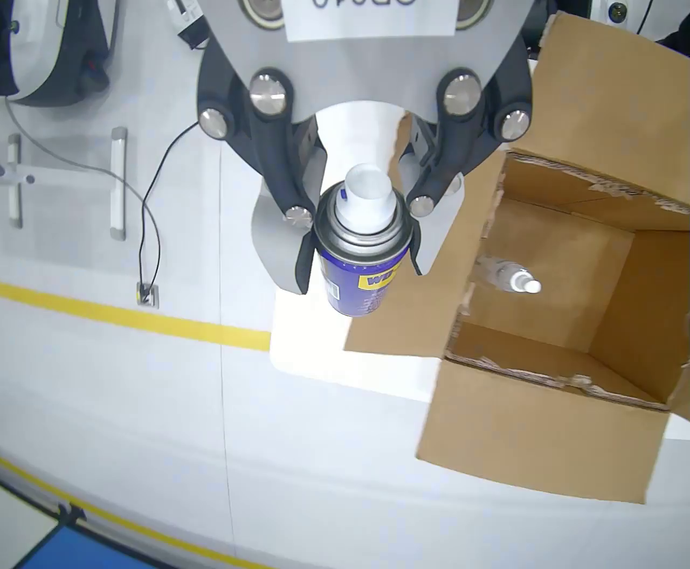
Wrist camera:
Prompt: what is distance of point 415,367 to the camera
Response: 0.48 meters

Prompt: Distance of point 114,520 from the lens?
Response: 1.63 meters

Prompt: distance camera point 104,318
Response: 1.24 meters

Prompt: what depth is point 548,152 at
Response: 0.26 meters

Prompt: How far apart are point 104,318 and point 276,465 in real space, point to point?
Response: 1.18 meters

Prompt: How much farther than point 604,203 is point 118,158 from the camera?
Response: 0.67 meters

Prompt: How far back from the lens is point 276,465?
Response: 1.36 meters

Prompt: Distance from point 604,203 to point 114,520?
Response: 3.13 meters

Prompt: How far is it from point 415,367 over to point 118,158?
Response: 1.38 meters

